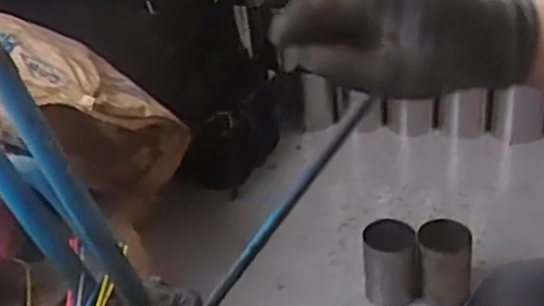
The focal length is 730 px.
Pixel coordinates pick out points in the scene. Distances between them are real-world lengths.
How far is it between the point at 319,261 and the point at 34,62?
611 millimetres

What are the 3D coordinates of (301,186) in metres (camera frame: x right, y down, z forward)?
(0.024, 0.028, 0.597)

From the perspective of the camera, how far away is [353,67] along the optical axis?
444 mm

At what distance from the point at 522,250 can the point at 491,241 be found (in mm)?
61

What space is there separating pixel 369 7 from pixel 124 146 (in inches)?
33.11

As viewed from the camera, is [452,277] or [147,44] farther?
[147,44]

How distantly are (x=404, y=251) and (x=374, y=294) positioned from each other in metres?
0.100

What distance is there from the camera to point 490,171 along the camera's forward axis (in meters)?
1.603

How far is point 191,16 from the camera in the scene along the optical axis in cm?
157.1

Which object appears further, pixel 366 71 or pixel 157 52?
pixel 157 52

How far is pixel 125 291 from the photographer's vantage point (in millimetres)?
743

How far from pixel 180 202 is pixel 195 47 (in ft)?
1.121

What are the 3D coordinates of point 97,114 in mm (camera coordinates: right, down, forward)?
(-265, -58, 1108)

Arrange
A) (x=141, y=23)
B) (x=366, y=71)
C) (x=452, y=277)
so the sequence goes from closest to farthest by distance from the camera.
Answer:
(x=366, y=71) → (x=452, y=277) → (x=141, y=23)

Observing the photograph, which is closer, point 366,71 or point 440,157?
point 366,71

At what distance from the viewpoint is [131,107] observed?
1.138 m

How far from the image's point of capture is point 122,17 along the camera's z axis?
149.1 centimetres

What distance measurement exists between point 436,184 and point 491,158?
133 mm

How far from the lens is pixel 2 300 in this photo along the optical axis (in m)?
0.824

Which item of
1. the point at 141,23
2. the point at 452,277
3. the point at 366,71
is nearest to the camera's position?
the point at 366,71

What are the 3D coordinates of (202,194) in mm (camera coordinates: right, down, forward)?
(-152, 91, 1588)

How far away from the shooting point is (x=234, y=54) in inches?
65.88

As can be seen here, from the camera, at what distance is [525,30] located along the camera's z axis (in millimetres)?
447
